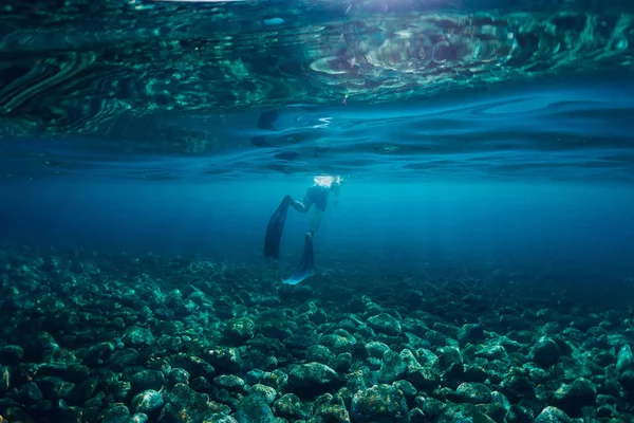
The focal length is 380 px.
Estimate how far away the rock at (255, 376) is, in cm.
677.0
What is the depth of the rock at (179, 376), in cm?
619.1
